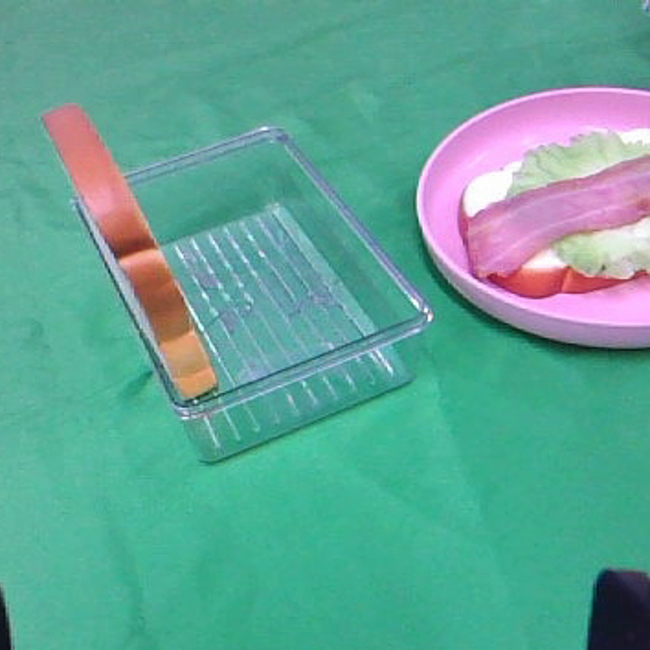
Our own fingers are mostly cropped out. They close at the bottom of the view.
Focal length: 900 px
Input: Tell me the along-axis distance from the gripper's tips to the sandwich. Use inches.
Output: 15.1 in.
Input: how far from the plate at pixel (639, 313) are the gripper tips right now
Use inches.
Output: 16.3 in.
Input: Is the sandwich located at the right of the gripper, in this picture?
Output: Yes.
